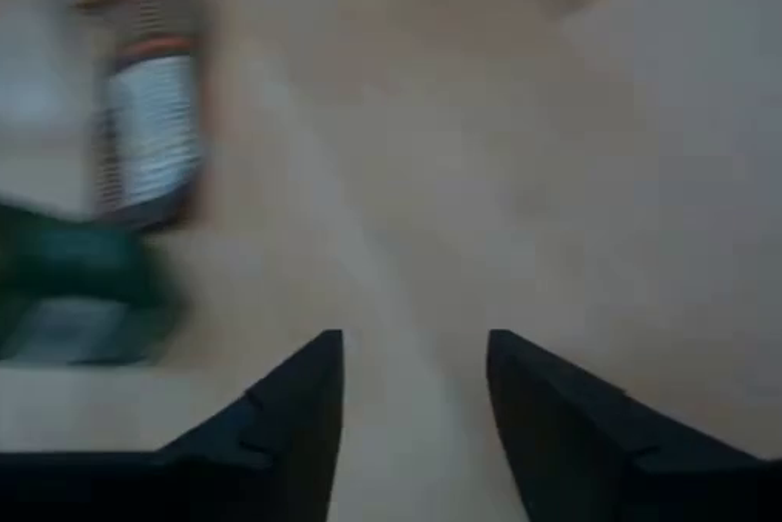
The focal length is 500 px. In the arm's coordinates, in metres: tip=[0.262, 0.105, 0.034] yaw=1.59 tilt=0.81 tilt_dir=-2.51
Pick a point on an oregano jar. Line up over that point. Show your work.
Oregano jar: at (39, 277)
Spot straight below the gripper: (474, 361)
Gap right in the image ≈ -0.115 m
Gap up in the image ≈ 0.025 m
Image right, in the arm's axes = (cos(yaw), sin(yaw)) = (cos(1.59), sin(1.59)) = (-0.019, 1.000)
Image up, in the arm's axes = (-sin(yaw), cos(yaw)) = (-1.000, -0.019)
Move = gap right * image right + gap up * image up = -0.115 * (-0.019, 1.000) + 0.025 * (-1.000, -0.019) = (-0.023, -0.115) m
Target = tip + move = (0.262, 0.105) + (-0.023, -0.115) = (0.239, -0.010) m
Distance to move = sqrt((-0.023)^2 + (-0.115)^2) = 0.117 m
Lined up before the move (within 0.02 m)? 0.117 >= 0.02, so no
